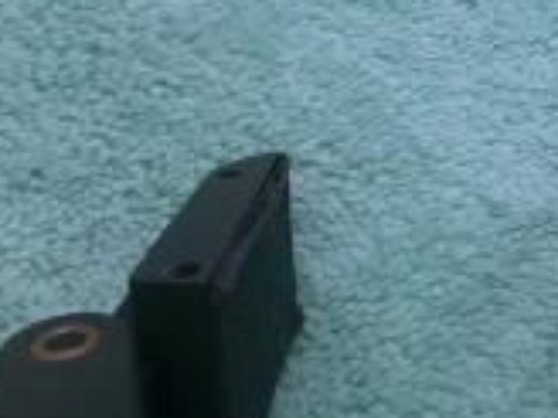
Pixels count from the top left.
Comparing how far the spot at pixel column 93, row 324 and the spot at pixel column 8, row 222 are from the camera, the nearer is the spot at pixel column 93, row 324.
The camera is separated from the spot at pixel column 76, row 158 by 10.6 cm.
The distance between the lens and the spot at pixel column 307, row 361 is 9.5 cm.
distance from the spot at pixel column 311, row 256 to the spot at pixel column 8, row 222 is roughly 3.8 cm
In the real scene, the spot at pixel column 93, row 324 and the spot at pixel column 307, row 361 are separated by 3.0 cm, point to point.
Taking depth into account, the spot at pixel column 66, row 175 and the spot at pixel column 76, row 158 are 0.3 cm apart.
The spot at pixel column 66, row 175 appears at a camera distance of 10.5 cm.
